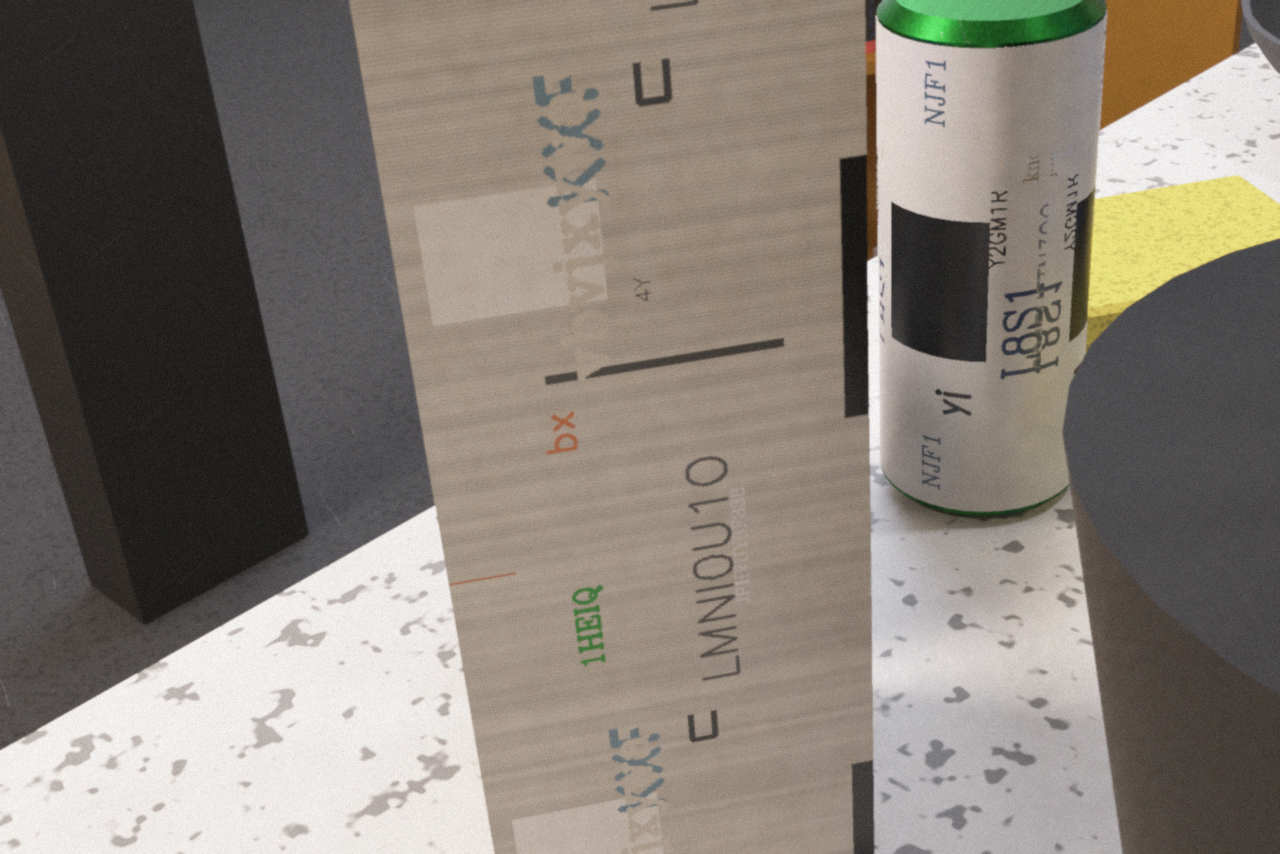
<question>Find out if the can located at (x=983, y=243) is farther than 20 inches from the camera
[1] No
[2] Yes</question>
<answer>[1]</answer>
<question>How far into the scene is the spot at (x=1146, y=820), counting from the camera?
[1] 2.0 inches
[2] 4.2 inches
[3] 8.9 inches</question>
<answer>[3]</answer>
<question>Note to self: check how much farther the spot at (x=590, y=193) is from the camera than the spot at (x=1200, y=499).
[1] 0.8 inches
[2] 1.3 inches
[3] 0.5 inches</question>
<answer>[2]</answer>
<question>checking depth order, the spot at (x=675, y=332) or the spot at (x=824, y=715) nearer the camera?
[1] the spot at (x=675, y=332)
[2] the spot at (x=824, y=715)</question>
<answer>[1]</answer>
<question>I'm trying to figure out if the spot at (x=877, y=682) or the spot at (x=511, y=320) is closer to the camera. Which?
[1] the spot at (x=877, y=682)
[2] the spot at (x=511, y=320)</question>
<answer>[2]</answer>
